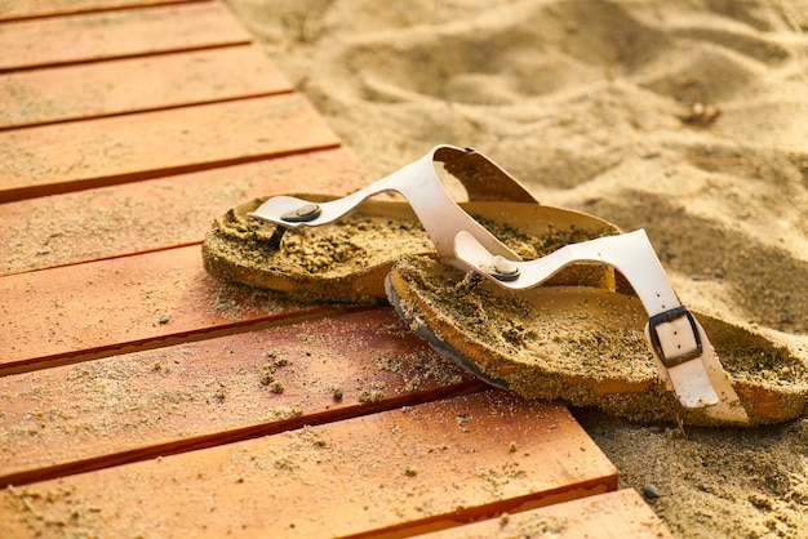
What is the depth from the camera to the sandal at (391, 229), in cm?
125.2
